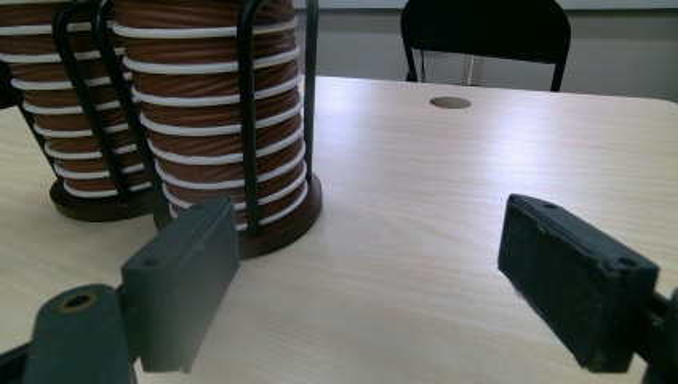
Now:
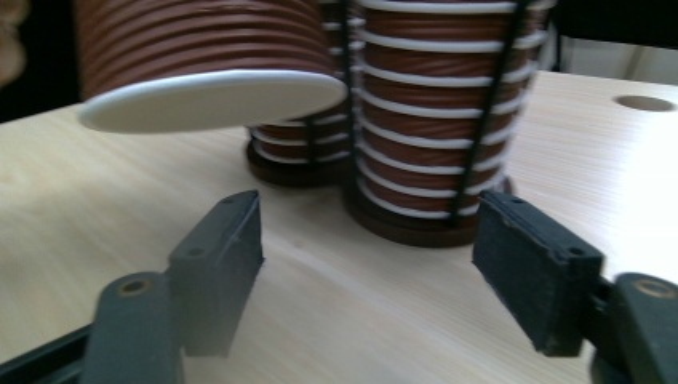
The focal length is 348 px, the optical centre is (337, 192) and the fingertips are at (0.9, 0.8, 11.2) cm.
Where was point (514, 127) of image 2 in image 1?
[295, 136]
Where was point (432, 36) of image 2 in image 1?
[179, 59]
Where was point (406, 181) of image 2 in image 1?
[201, 200]
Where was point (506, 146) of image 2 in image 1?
[291, 155]
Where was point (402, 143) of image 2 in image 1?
[184, 163]
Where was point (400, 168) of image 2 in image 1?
[191, 188]
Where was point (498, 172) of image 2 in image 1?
[292, 179]
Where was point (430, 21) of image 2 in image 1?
[171, 46]
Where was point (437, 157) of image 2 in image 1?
[220, 173]
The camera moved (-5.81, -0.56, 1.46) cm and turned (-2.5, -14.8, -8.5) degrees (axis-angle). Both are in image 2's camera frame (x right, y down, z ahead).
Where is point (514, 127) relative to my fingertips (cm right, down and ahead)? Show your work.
In image 1: (295, 136)
Lens distortion: small
Corrected for the turn = (295, 136) rotated by (2.5, 14.8, 8.5) degrees = (395, 121)
Parallax in x = 395 - 514 = -119 px
Pixels from centre = 395 - 337 = 58 px
Depth = (focal length * move right - pixels from centre * move ahead) / parallax = (348 * (-5.81) - 58 * 1.46) / (-119) = (-2021.88 - 84.68) / (-119) = -2106.56 / (-119) = 17.7 cm
Right of the camera = (x - centre x) * depth / focal length = (514 - 337) * 17.7 / 348 = 9.0 cm
Down from the camera = (y - centre y) * depth / focal length = (127 - 192) * 17.7 / 348 = -3.3 cm
From the fingertips = (right, down, depth) - fingertips = (9.0, -3.3, 17.7) - (0.9, 0.8, 11.2) = (8.1, -4.1, 6.5) cm
Between the fingers? no
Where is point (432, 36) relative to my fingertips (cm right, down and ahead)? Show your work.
In image 1: (179, 59)
Lens distortion: small
Corrected for the turn = (179, 59) rotated by (2.5, 14.8, 8.5) degrees = (297, 37)
Parallax in x = 297 - 432 = -135 px
Pixels from centre = 297 - 337 = -40 px
Depth = (focal length * move right - pixels from centre * move ahead) / parallax = (348 * (-5.81) - (-40) * 1.46) / (-135) = (-2021.88 - (-58.4)) / (-135) = -1963.48 / (-135) = 14.5 cm
Right of the camera = (x - centre x) * depth / focal length = (432 - 337) * 14.5 / 348 = 4.0 cm
Down from the camera = (y - centre y) * depth / focal length = (36 - 192) * 14.5 / 348 = -6.5 cm
From the fingertips = (right, down, depth) - fingertips = (4.0, -6.5, 14.5) - (0.9, 0.8, 11.2) = (3.1, -7.3, 3.3) cm
Between the fingers? no
